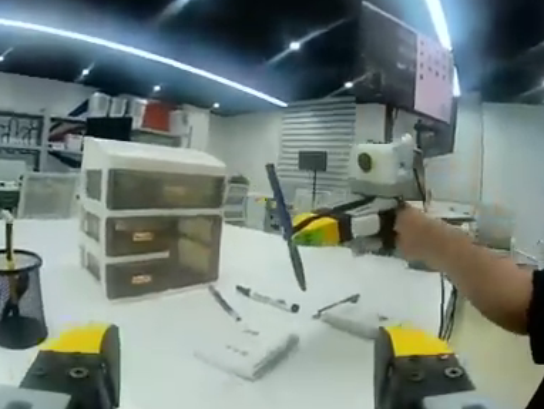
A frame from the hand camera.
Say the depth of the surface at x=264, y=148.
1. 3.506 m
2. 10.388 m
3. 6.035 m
3
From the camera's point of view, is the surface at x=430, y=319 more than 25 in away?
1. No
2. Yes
1
